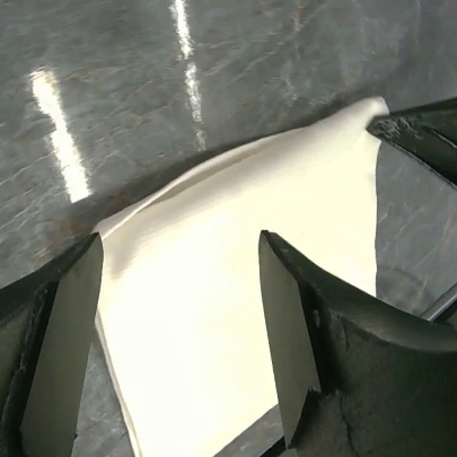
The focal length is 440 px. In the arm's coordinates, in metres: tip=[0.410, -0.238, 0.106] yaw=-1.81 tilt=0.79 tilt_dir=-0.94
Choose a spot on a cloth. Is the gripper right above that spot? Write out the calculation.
Cloth: at (182, 330)
Spot straight below the gripper: (78, 176)
Gap right in the image ≈ 0.060 m
Gap up in the image ≈ -0.114 m
Image right, in the arm's axes = (cos(yaw), sin(yaw)) = (cos(-1.81), sin(-1.81)) = (-0.237, -0.972)
Image up, in the arm's axes = (-sin(yaw), cos(yaw)) = (0.972, -0.237)
Move = gap right × image right + gap up × image up = 0.060 × (-0.237, -0.972) + (-0.114) × (0.972, -0.237) = (-0.125, -0.031) m
Target = tip + move = (0.410, -0.238) + (-0.125, -0.031) = (0.285, -0.269) m
Distance to move = √((-0.125)² + (-0.031)²) = 0.129 m
Lined up (within 0.02 m)? 0.129 ≥ 0.02, so no
